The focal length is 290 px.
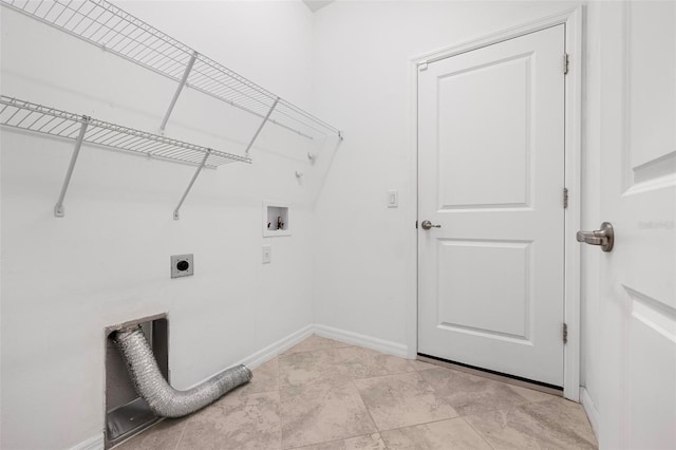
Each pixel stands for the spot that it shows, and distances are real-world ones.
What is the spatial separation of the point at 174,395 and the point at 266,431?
44cm

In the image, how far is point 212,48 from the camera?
1.59m

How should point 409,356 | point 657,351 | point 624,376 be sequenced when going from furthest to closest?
point 409,356 → point 624,376 → point 657,351

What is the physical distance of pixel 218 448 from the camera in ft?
3.80

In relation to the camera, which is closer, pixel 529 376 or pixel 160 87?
pixel 160 87

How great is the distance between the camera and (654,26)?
0.44m

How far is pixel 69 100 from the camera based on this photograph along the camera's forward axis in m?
1.07

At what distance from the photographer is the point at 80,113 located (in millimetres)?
1093

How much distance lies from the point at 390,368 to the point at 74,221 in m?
1.75

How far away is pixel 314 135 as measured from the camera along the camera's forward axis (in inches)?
91.7

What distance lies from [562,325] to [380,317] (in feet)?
3.39

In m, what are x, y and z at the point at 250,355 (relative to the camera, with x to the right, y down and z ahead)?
(-0.54, 0.81, 1.79)

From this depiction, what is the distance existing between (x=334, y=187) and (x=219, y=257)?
1.01m

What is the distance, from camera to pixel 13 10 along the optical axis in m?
0.93

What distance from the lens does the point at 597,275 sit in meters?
1.27

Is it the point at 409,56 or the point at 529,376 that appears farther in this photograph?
the point at 409,56

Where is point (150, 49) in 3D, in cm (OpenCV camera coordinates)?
(-84, -79, 129)

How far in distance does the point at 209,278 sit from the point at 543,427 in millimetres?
1743

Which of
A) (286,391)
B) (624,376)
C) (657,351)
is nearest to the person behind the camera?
(657,351)

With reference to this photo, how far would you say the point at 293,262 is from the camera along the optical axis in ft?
7.05

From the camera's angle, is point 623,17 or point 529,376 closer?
point 623,17

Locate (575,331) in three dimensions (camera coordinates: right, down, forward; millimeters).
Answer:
(1209, 541, 1463)

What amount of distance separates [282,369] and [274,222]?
953 mm
